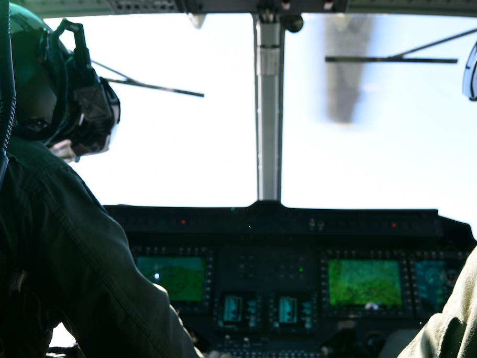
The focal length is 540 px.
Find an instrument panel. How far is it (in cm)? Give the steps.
Position in the image: (298, 286)
Endpoints: (138, 267), (449, 286)
Size in pixels = √((449 - 138)² + (286 - 267)²) = 312 px
Real size ≈ 102.0 cm
Distance = focal length · real size / size in pixels = 540 · 102.0 / 312 = 176.5 cm
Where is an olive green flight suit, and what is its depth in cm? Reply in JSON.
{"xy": [34, 274], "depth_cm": 85.2}
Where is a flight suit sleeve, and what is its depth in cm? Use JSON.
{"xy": [108, 295], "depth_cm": 84.6}
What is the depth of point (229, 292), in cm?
176.0
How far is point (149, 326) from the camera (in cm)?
89.1
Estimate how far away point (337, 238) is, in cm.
177.1
